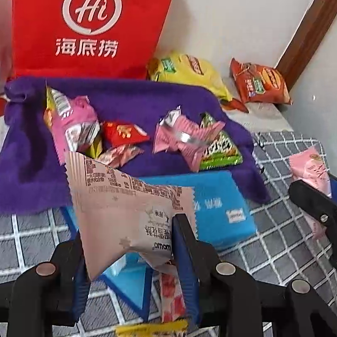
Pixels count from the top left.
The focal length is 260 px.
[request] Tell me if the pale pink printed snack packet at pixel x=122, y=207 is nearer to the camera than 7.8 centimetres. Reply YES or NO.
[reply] NO
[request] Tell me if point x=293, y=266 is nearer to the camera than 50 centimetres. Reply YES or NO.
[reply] YES
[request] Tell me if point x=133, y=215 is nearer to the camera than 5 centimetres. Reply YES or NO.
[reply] NO
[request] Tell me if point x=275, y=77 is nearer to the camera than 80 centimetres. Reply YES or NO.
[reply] YES
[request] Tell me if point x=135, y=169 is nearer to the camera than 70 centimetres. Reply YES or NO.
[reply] YES
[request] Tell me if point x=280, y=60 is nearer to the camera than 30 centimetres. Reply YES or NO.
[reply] NO
